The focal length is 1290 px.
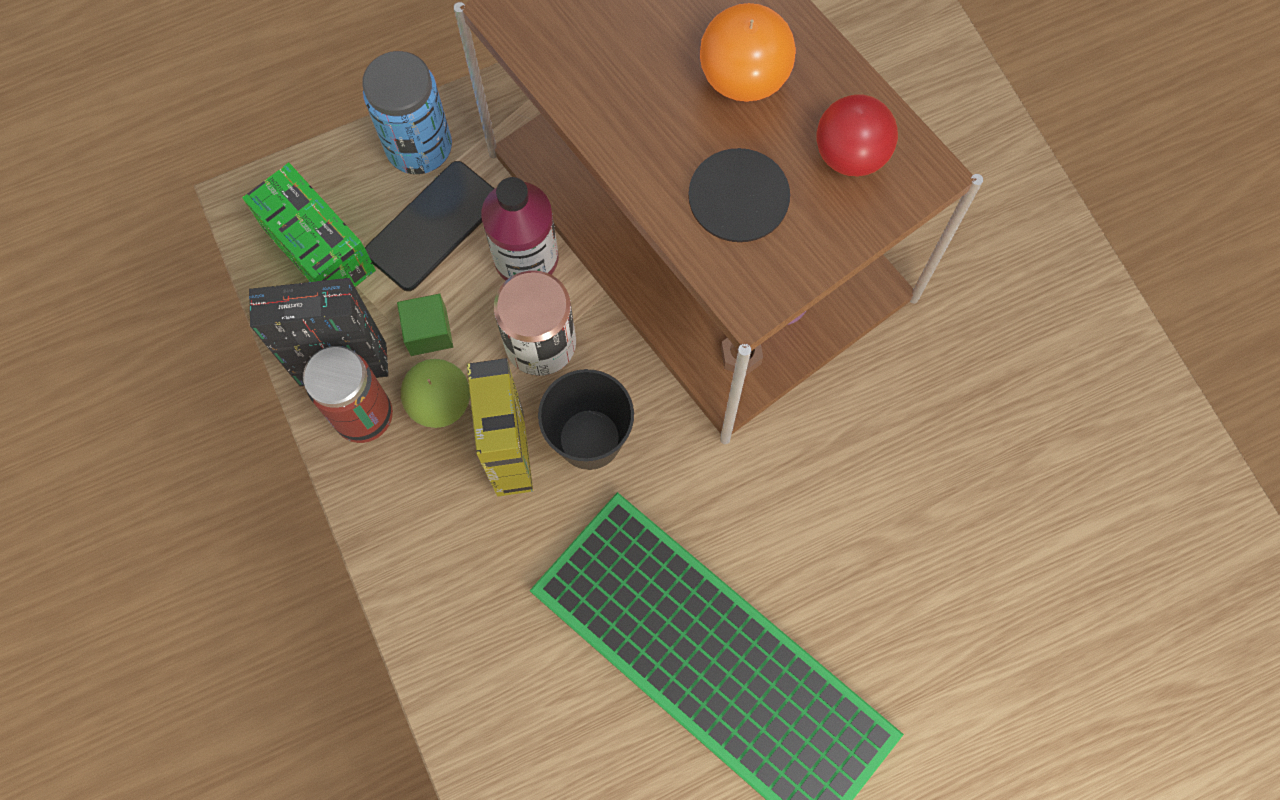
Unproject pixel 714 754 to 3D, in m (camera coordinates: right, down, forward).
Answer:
(0.070, 0.334, 1.221)

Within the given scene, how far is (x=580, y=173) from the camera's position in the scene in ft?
4.543

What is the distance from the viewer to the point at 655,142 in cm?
111.1

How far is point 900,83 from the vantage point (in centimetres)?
143.6

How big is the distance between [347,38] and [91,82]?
0.446 m

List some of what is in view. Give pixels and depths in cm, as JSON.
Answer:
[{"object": "box", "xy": [308, 228], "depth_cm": 130.3}, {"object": "phone", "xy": [430, 226], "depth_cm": 137.8}]

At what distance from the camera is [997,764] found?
1.220 m

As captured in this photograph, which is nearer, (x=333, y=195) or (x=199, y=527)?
(x=333, y=195)

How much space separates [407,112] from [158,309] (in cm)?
101.0

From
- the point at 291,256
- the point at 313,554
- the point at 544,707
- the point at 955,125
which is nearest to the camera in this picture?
the point at 544,707

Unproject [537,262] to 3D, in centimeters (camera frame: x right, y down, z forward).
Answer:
(-10.4, -14.0, 131.4)

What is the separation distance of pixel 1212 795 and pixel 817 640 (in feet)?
1.282

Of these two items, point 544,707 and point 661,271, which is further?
point 661,271

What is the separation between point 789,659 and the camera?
1.233 metres

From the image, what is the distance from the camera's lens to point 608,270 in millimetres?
1351

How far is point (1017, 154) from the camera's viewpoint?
4.625ft

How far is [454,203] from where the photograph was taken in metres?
1.385

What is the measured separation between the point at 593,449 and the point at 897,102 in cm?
45.0
